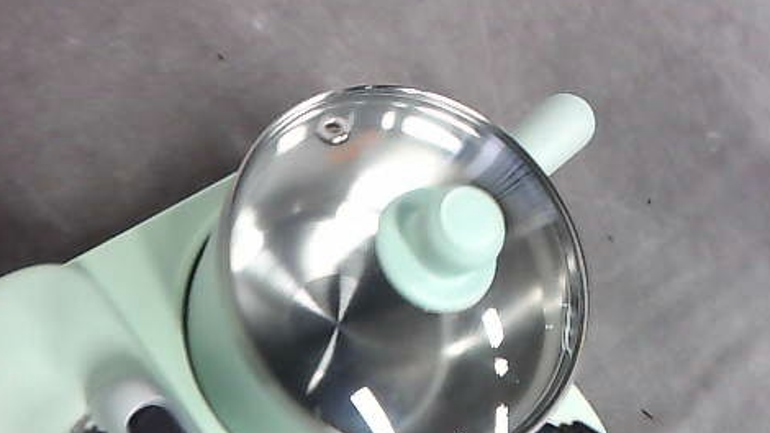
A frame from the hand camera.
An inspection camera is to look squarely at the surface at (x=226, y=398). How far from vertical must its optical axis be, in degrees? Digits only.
90
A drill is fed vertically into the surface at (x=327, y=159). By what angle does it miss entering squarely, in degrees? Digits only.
20
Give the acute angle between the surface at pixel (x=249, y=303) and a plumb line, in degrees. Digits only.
68
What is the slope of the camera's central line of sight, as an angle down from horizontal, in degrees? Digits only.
57
